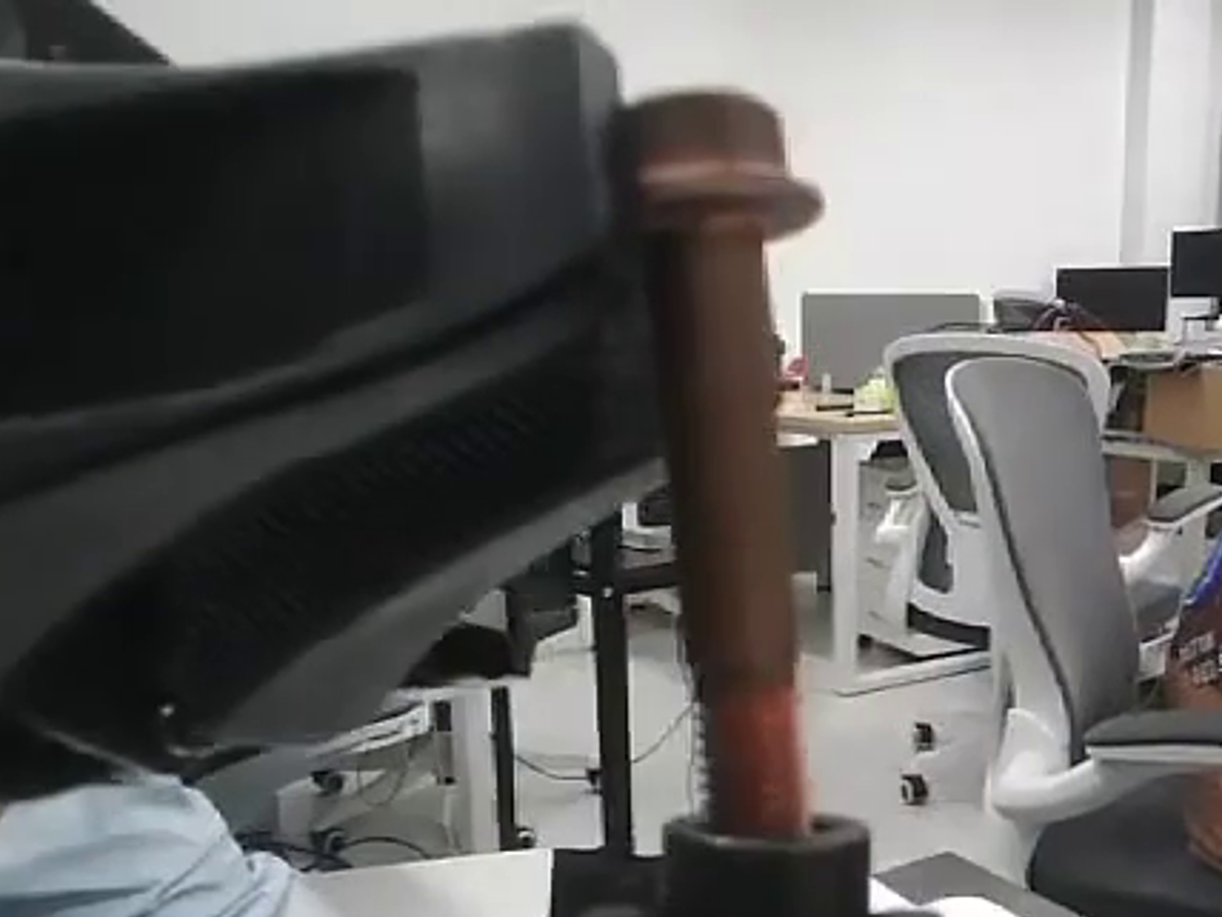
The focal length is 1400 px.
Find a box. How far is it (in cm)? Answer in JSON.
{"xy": [1209, 407], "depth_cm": 329.6}
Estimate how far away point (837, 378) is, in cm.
406.1
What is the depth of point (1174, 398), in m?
3.376
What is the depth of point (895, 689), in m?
3.682
